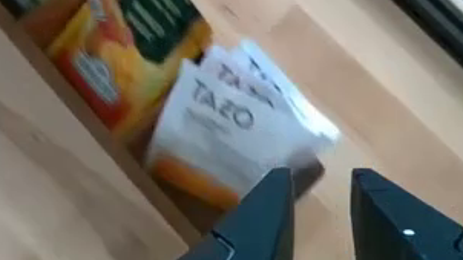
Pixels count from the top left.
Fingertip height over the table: 19.9 centimetres
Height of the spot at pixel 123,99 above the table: 3.7 centimetres
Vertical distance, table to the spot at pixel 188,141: 4.4 centimetres
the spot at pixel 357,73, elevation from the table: 0.0 centimetres
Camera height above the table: 30.6 centimetres
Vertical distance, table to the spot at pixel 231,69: 6.8 centimetres
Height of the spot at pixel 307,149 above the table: 6.4 centimetres
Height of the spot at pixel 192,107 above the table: 5.9 centimetres
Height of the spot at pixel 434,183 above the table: 0.0 centimetres
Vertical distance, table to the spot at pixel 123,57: 4.0 centimetres
